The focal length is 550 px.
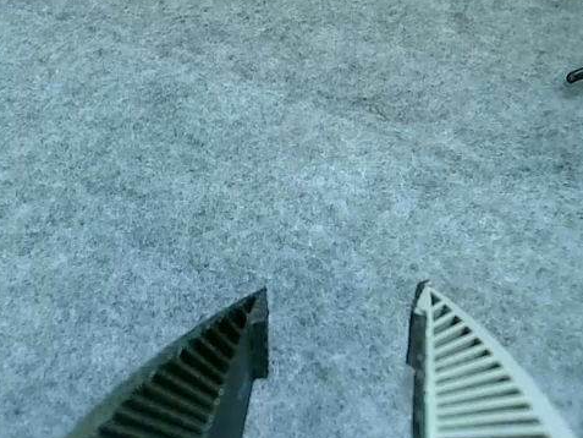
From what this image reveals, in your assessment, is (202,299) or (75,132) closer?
(202,299)

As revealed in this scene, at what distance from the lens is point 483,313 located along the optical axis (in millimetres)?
160

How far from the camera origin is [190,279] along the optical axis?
180 mm

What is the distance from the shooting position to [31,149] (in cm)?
21.7

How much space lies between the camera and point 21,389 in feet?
0.563

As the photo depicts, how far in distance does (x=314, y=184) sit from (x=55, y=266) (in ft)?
0.306

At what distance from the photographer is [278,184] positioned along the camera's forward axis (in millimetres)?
192

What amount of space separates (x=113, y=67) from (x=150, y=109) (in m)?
0.031

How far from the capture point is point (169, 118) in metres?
0.214

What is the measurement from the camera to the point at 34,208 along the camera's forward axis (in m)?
0.203

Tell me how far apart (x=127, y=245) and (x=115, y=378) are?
0.148 ft

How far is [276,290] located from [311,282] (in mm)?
11

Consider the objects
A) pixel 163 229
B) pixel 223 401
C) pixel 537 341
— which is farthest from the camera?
pixel 163 229

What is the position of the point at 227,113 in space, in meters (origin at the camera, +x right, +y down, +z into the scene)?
(-0.024, -0.040, 0.211)

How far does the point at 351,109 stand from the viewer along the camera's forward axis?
0.203 meters

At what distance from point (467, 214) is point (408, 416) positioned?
6.6cm

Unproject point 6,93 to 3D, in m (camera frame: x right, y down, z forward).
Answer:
(-0.119, -0.052, 0.234)

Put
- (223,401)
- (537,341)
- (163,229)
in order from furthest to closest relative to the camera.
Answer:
(163,229), (537,341), (223,401)

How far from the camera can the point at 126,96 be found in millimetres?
223

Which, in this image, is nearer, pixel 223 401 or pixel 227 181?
pixel 223 401

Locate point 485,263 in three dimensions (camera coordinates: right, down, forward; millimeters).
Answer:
(59, 14, 167)

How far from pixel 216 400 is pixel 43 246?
12.4 cm
